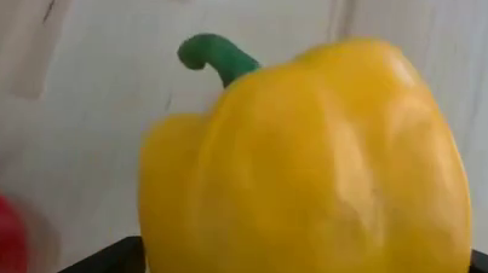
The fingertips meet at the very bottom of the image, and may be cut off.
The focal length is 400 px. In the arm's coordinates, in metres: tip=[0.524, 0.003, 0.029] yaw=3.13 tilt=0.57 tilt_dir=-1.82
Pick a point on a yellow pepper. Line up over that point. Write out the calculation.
Yellow pepper: at (306, 218)
Going straight down, the gripper lands at: (292, 261)
Offset right in the picture ≈ -0.008 m (measured in the arm's xy plane; from this camera angle, the point appears right of the landing spot)
Offset up in the picture ≈ 0.007 m
Picture right, in the arm's axes = (cos(yaw), sin(yaw)) = (cos(3.13), sin(3.13)) = (-1.000, 0.012)
Picture up, in the arm's axes = (-sin(yaw), cos(yaw)) = (-0.012, -1.000)
Move = offset right × picture right + offset up × picture up = -0.008 × (-1.000, 0.012) + 0.007 × (-0.012, -1.000) = (0.008, -0.007) m
Goal = tip + move = (0.524, 0.003) + (0.008, -0.007) = (0.532, -0.004) m
Distance to move = √(0.008² + (-0.007)²) = 0.011 m
Lined up before the move (within 0.02 m)? 0.011 < 0.02, so yes
